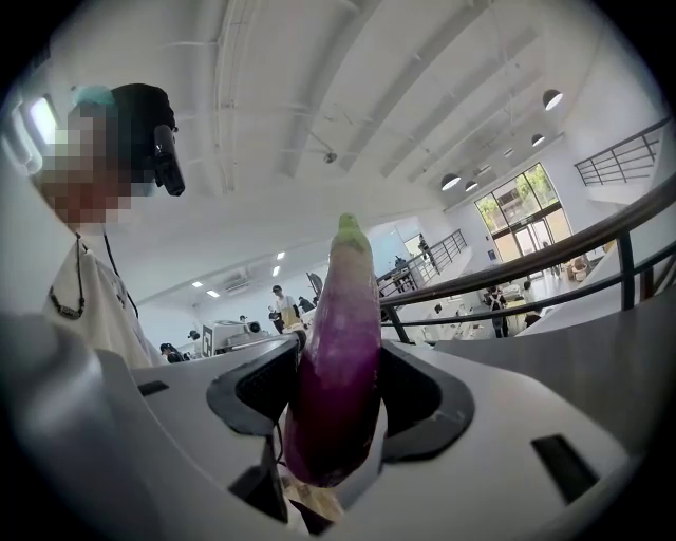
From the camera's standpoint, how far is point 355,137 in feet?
8.701

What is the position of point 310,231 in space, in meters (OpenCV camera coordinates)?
(-0.499, -0.658, 2.722)

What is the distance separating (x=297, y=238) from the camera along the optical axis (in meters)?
2.587

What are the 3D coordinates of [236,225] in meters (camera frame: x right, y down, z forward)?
(-1.594, -0.685, 2.193)

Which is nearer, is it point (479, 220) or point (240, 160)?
point (240, 160)

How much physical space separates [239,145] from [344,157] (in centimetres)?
216.7

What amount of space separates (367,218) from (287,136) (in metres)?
2.230

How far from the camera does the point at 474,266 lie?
18.066 feet

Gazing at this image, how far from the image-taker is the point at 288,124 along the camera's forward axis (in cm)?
182.2

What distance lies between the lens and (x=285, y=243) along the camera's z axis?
8.113 feet

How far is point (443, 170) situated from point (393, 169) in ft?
7.487

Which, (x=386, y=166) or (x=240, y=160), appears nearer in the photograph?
(x=240, y=160)

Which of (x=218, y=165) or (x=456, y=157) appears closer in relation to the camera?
(x=218, y=165)

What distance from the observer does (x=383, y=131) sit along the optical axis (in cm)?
268.0

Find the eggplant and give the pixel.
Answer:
(341, 359)

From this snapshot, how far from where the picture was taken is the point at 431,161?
395.5 cm

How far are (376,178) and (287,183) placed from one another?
2.572 meters

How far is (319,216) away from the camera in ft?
9.517
